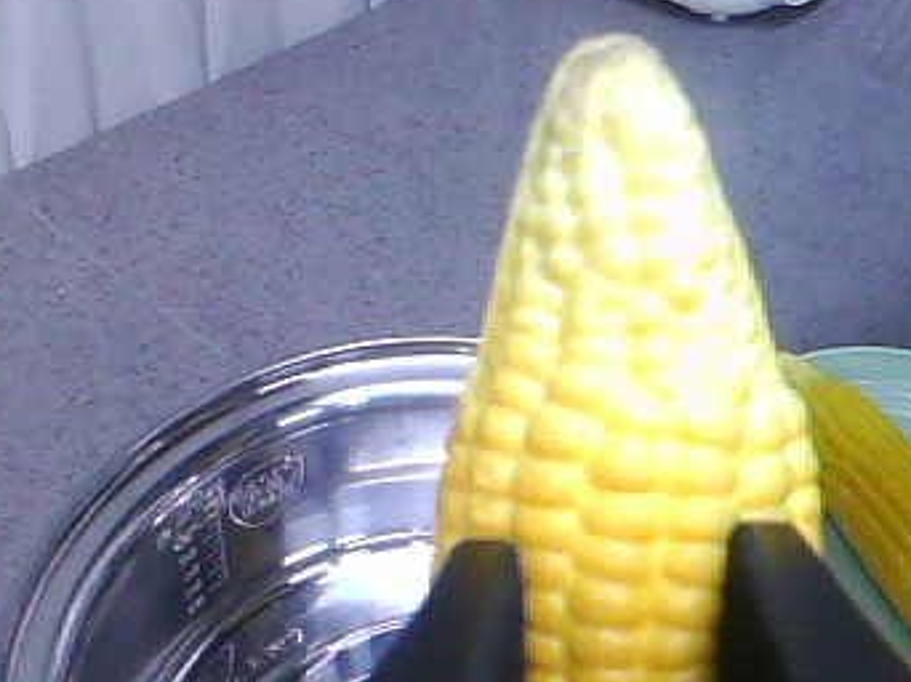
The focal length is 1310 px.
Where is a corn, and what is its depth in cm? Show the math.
Position in the image: (632, 422)
Opposite edges: (440, 510), (819, 510)
Apparent size = 819 - 440 = 379 px
True size ≈ 3.4 cm
Depth = focal length × true size / apparent size = 1310 × 3.4 / 379 = 11.8 cm
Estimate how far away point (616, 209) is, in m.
0.116
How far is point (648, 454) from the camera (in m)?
0.111
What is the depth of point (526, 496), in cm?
11.2
